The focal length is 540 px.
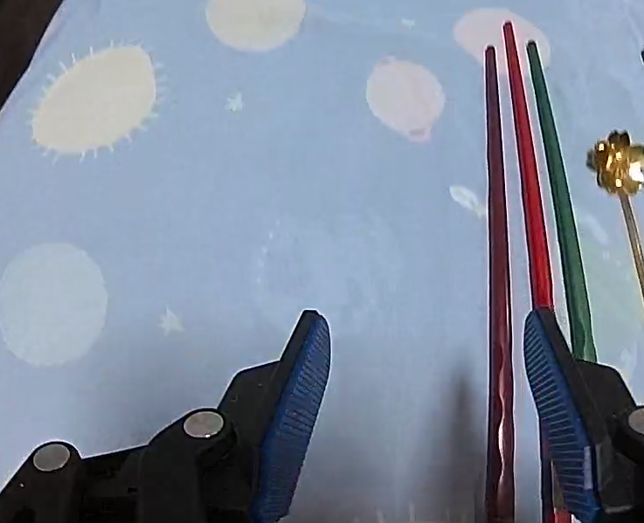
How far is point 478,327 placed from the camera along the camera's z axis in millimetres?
174

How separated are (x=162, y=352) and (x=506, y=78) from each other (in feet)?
0.598

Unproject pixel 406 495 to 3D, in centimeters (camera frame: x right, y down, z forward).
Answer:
(2.3, 7.2, 15.2)

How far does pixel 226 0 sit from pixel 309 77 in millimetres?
68

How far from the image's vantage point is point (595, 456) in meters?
0.071

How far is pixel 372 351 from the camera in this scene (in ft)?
0.565

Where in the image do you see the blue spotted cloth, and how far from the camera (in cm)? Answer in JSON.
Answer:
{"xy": [212, 154], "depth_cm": 20.4}

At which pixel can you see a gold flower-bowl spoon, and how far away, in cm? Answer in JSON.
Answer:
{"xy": [639, 241], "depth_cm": 18.6}

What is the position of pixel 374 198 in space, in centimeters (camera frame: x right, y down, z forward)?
(1.9, -2.3, 19.5)

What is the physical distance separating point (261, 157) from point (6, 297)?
115 millimetres

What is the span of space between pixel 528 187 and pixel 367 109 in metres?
0.072

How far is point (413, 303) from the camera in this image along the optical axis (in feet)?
0.586

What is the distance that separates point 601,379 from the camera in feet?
0.282

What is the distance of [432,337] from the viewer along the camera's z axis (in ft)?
0.569

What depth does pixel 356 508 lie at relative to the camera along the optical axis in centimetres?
15.1

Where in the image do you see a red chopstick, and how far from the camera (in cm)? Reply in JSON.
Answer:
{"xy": [533, 182], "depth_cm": 19.6}

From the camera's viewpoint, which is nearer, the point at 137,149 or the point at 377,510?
the point at 377,510

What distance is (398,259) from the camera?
0.185 m

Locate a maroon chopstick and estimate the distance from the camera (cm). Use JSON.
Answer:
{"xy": [499, 293], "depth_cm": 17.9}

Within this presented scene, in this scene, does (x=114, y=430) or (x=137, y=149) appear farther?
(x=137, y=149)

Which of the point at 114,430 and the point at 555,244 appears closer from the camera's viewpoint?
the point at 114,430
